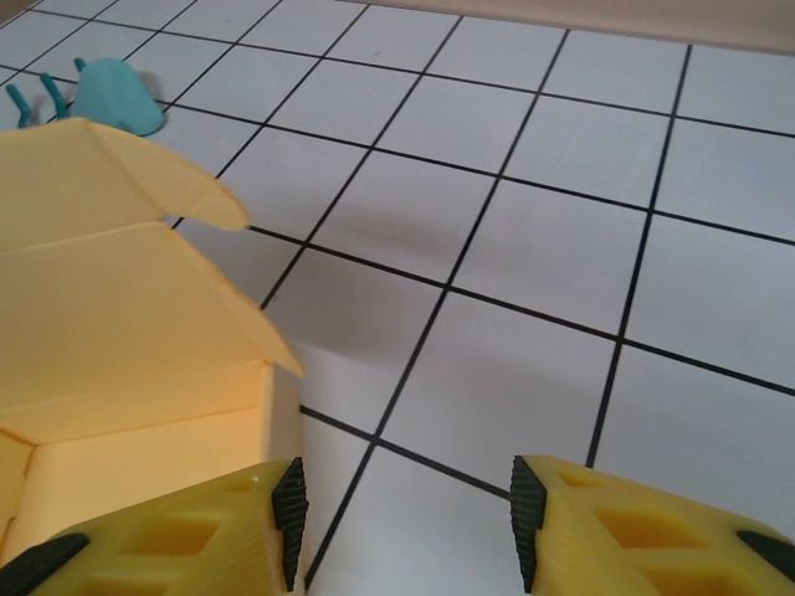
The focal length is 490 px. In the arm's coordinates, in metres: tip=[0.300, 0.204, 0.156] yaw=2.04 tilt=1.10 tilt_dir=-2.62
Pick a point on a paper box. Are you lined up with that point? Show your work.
Paper box: pixel (144, 388)
Spot straight below the gripper: (440, 582)
Gap right in the image ≈ -0.133 m
Gap up in the image ≈ 0.078 m
Image right, in the arm's axes = (cos(yaw), sin(yaw)) = (cos(2.04), sin(2.04)) = (-0.452, 0.892)
Image up, in the arm's axes = (-sin(yaw), cos(yaw)) = (-0.892, -0.452)
Move = gap right × image right + gap up × image up = -0.133 × (-0.452, 0.892) + 0.078 × (-0.892, -0.452) = (-0.009, -0.154) m
Target = tip + move = (0.300, 0.204) + (-0.009, -0.154) = (0.291, 0.050) m
Distance to move = √((-0.009)² + (-0.154)²) = 0.154 m
Lined up (within 0.02 m)? 0.154 ≥ 0.02, so no
